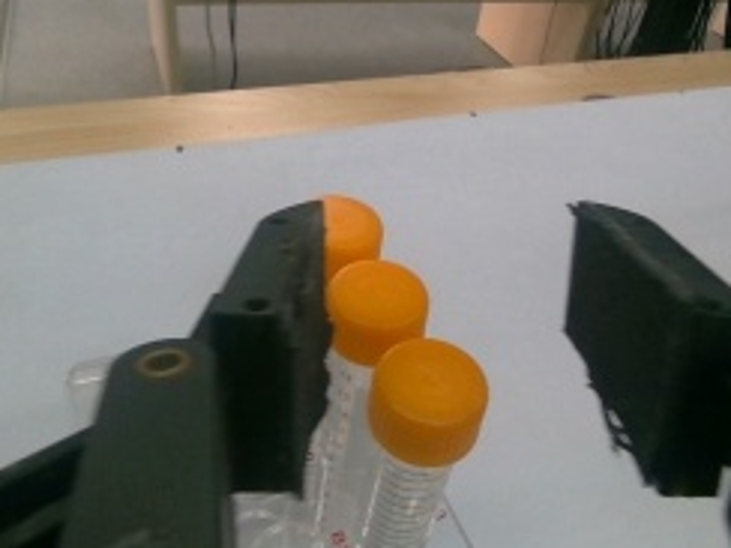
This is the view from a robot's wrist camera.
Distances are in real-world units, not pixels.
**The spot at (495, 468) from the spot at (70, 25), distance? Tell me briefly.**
approx 230.2 cm

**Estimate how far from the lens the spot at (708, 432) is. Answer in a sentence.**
The spot at (708, 432) sits about 7.6 cm away.

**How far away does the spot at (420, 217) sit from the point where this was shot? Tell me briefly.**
Close to 35.4 cm.

